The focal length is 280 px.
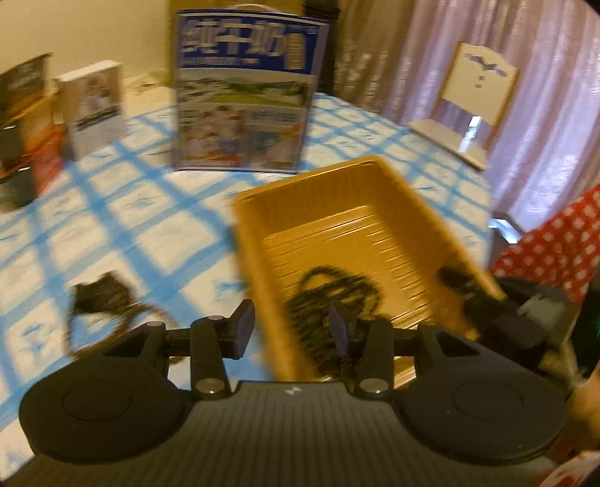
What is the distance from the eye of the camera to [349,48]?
1.510 meters

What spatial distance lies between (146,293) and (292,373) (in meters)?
0.192

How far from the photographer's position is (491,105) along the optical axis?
1.055 meters

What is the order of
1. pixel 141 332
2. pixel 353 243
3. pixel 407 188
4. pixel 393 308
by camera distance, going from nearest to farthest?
pixel 141 332
pixel 393 308
pixel 407 188
pixel 353 243

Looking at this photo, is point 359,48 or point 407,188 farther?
point 359,48

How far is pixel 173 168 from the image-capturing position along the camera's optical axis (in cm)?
46.3

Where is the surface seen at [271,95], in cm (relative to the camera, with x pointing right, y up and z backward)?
(-3.1, 22.0, -39.4)

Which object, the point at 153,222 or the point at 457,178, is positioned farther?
the point at 457,178

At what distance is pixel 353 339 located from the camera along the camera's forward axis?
8.8cm

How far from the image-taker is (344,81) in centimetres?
166.1

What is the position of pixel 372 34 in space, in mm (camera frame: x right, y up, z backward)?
(500, 1253, -1339)

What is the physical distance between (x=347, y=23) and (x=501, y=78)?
1022mm

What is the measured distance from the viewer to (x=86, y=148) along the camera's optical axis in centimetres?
45.2

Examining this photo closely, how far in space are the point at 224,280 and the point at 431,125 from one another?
1.321m

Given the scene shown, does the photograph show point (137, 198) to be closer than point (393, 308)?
No

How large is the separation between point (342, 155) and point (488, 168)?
1.279 meters

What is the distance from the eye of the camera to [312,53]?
0.350 m

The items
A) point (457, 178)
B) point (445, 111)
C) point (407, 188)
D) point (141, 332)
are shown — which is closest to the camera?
point (141, 332)

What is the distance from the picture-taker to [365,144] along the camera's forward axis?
0.661m

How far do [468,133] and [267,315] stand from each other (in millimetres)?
1608

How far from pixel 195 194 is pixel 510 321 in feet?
1.411

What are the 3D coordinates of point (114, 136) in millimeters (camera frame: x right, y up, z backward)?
(-392, 225, -500)

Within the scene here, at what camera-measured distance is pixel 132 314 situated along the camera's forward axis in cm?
25.7
